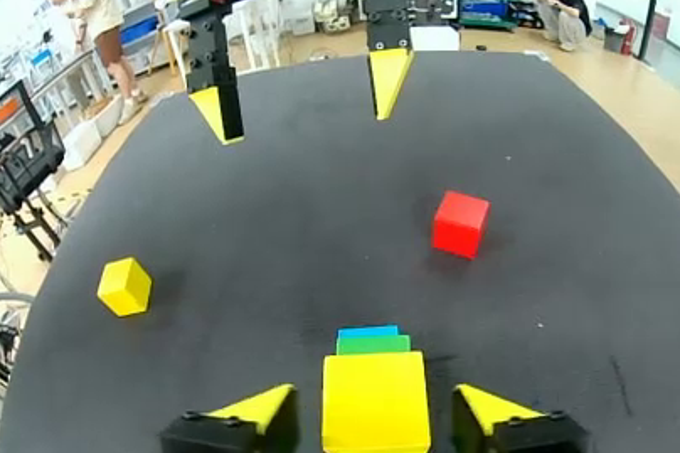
Give the 3D distance separating the red cube at <462, 214> and the yellow cube at <125, 290>. Reply in plain English.
My estimate is 238 millimeters.
gripper aperture needed for the red cube at <462, 214>? Reply in plain English.
Just about 31 millimeters.
